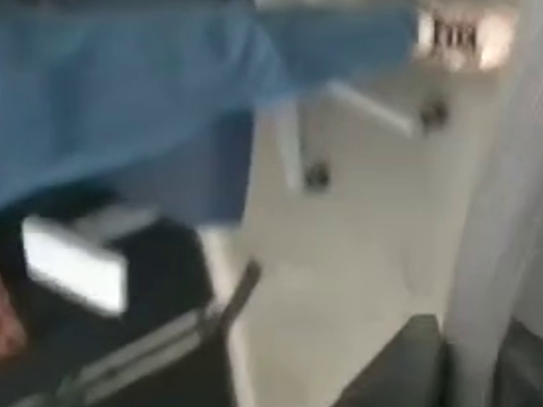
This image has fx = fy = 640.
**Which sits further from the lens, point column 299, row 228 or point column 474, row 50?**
point column 299, row 228

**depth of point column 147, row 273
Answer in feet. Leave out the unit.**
5.8

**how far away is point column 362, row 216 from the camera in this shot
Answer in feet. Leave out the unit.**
4.7

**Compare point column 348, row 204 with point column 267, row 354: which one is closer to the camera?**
point column 348, row 204

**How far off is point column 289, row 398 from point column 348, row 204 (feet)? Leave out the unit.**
2.3

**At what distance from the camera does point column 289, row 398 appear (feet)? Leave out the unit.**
6.1

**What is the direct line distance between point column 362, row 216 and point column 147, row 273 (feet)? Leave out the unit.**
2.1

